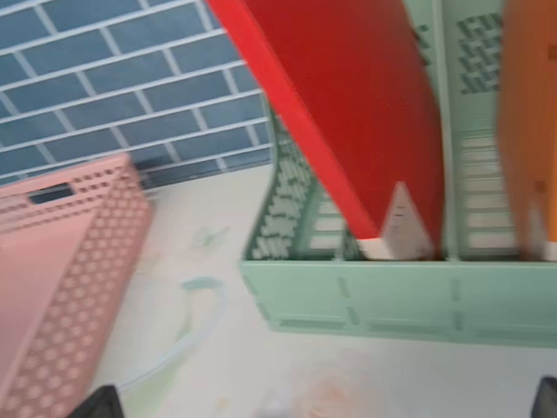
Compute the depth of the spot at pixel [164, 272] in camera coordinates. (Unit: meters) 0.493 meters
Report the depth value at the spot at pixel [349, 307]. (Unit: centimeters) 34.3 centimeters
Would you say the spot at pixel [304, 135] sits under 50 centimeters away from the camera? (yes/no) yes
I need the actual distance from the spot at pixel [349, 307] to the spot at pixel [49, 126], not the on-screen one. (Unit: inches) 20.4 inches
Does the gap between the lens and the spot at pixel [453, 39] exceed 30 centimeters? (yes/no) yes
